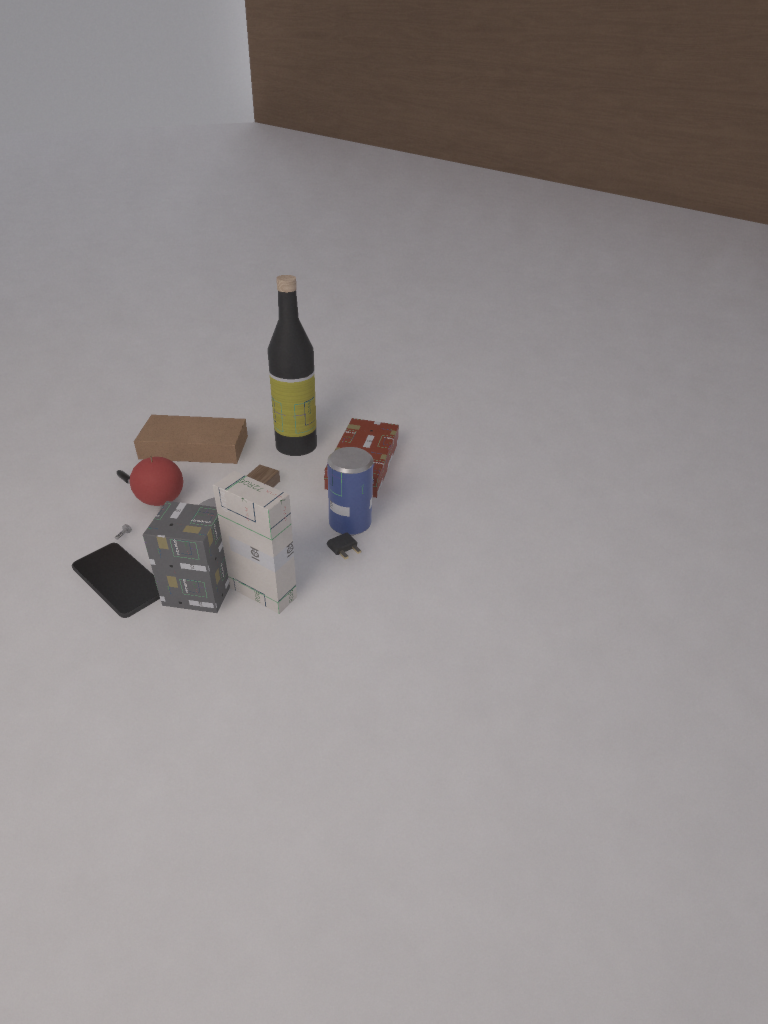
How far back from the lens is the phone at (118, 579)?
About 80.6 cm
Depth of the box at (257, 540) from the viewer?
About 71.5 cm
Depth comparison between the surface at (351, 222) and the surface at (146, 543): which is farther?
The surface at (351, 222)
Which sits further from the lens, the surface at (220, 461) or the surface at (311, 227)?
The surface at (311, 227)
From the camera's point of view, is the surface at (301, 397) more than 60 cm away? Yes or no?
Yes
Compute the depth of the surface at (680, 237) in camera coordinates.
About 247.0 cm
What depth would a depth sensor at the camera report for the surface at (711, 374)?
About 141.9 cm
